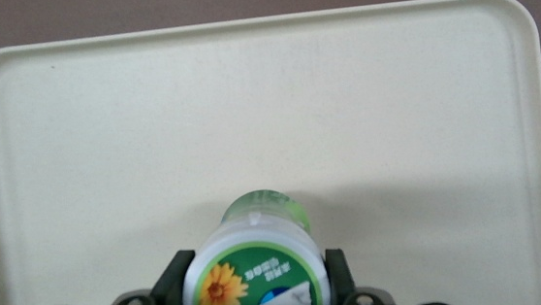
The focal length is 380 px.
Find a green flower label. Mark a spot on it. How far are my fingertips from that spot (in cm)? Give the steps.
Where the fingertips would meet: pixel (261, 263), depth ≈ 15.5 cm
Green flower label: pixel (257, 296), depth ≈ 13.2 cm
Ahead = object depth - fingertip depth = 13.2 - 15.5 = -2.3 cm
Right of the fingertips ≈ 0.0 cm
Down from the fingertips ≈ 0.4 cm
Distance = √(ahead² + right² + down²) = √((-2.3)² + 0.0² + 0.4²) = 2.3 cm
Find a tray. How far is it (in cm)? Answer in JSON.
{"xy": [395, 117], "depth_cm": 26.2}
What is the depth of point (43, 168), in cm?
25.7
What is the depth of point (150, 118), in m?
0.259
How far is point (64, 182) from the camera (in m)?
0.258
